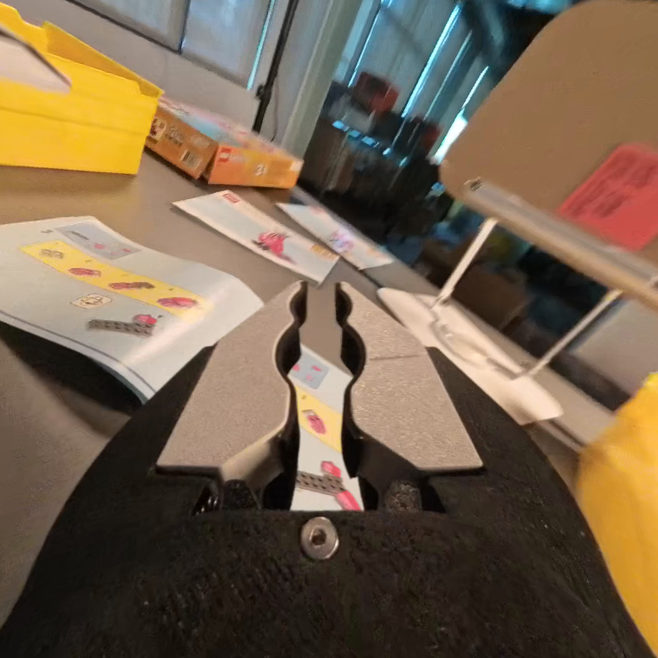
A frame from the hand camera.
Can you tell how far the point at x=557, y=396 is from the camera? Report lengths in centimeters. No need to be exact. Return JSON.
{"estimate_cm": 44}
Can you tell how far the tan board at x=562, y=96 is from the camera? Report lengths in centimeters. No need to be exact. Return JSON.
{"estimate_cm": 34}
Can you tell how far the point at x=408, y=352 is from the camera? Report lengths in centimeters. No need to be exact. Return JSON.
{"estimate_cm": 9}
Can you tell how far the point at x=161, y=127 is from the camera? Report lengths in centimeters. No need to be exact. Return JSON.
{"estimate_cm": 46}
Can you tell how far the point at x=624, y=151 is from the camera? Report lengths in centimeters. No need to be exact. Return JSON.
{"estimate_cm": 30}
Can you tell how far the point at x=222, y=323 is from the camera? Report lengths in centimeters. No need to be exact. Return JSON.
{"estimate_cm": 21}
